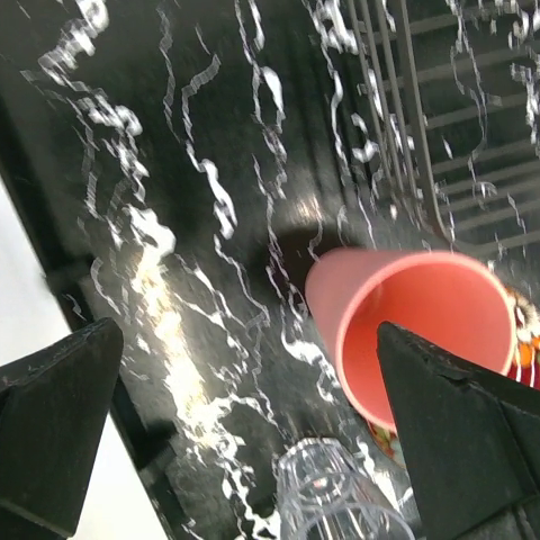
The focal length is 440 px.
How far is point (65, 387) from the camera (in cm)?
10.5
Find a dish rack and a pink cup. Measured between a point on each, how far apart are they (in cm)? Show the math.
Dish rack: pixel (494, 89), depth ≈ 31.3 cm
Pink cup: pixel (441, 295), depth ≈ 24.0 cm
Difference across the image ≈ 16.1 cm
Depth difference = 31.3 - 24.0 = 7.3 cm
Distance = √(difference across the image² + depth difference²) = √(16.1² + 7.3²) = 17.7 cm
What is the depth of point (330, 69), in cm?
29.9
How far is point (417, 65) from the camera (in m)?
0.304
